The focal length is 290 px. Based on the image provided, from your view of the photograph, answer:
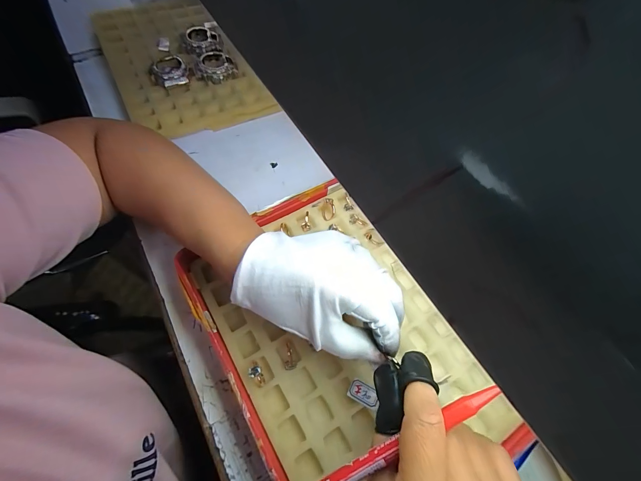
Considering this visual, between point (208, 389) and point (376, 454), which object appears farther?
point (208, 389)

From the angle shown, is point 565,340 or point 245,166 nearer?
point 245,166

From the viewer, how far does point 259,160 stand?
35.6cm

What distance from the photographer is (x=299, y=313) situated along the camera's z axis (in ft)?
0.620

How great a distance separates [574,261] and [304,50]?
1.918 ft

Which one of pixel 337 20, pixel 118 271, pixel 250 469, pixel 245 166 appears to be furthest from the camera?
pixel 118 271

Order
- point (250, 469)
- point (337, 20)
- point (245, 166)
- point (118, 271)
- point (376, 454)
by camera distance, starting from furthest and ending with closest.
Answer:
point (118, 271) > point (245, 166) > point (337, 20) > point (250, 469) > point (376, 454)

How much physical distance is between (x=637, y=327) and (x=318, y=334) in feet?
2.161

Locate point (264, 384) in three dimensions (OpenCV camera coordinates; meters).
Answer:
(-0.044, 0.114, 0.232)

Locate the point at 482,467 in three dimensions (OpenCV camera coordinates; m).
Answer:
(0.084, 0.118, 0.152)

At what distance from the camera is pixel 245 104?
0.369 metres

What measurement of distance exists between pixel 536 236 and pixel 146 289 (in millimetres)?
869

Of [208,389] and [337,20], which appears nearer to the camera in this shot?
[208,389]

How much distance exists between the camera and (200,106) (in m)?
0.363

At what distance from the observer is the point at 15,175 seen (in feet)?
0.645

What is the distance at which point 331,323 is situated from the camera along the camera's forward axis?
0.185m

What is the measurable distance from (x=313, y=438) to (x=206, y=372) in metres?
0.103

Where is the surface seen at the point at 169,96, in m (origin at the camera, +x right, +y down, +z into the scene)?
(-0.189, -0.179, 0.365)

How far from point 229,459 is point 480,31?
0.484 m

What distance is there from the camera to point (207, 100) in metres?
0.368

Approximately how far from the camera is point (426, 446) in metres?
0.137

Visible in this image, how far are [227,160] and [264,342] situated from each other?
218 millimetres

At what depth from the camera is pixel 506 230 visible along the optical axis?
1.851ft
